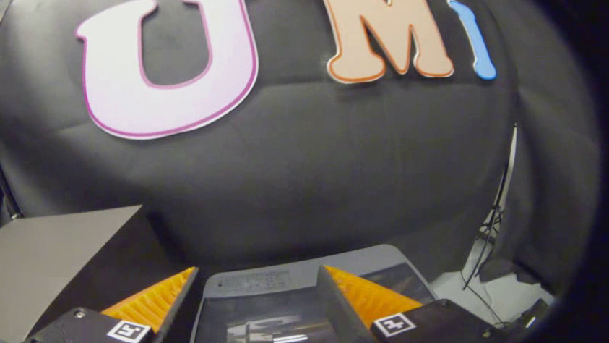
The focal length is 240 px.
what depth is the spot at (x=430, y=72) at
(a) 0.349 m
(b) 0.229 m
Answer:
a
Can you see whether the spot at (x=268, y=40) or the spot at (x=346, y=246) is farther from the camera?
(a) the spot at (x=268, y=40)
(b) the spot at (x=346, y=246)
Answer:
b
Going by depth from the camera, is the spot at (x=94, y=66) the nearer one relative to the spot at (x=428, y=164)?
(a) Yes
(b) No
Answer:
a
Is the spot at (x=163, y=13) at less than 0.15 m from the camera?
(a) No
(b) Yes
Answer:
a
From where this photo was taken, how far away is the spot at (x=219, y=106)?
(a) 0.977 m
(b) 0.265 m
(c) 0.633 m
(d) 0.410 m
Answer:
b
